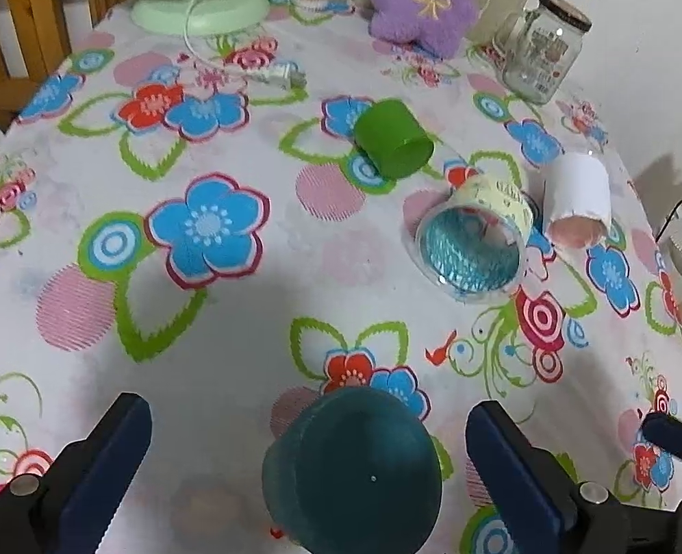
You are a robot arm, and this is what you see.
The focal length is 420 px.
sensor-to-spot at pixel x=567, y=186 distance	31.7 cm
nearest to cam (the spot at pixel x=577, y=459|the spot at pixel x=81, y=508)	the spot at pixel x=81, y=508
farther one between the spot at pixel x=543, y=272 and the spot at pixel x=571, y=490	the spot at pixel x=543, y=272
